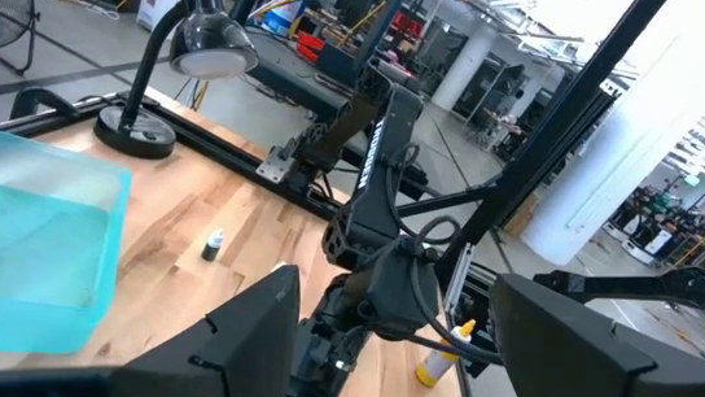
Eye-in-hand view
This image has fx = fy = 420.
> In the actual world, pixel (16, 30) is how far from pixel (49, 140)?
Roughly 86.7 inches in a straight line.
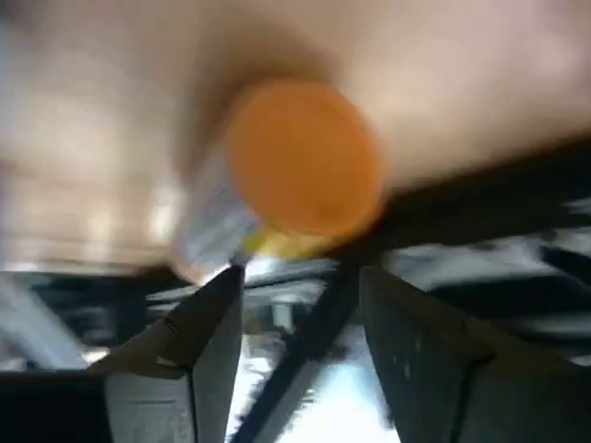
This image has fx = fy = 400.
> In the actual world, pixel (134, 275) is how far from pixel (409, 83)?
Roughly 9.5 inches in a straight line.
